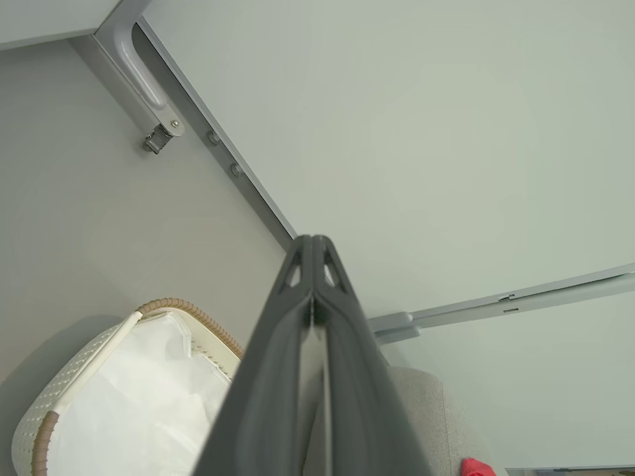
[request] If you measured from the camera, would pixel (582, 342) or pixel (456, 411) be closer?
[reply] Pixel (456, 411)
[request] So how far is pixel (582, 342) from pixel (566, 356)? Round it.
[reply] 7 cm
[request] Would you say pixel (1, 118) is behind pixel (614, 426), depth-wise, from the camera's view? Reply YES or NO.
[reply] NO
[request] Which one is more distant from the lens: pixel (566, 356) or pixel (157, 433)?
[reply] Pixel (566, 356)
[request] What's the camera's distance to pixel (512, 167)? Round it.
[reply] 63 cm
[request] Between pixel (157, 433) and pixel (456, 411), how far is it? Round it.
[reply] 54 cm
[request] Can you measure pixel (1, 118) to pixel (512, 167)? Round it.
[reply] 85 cm
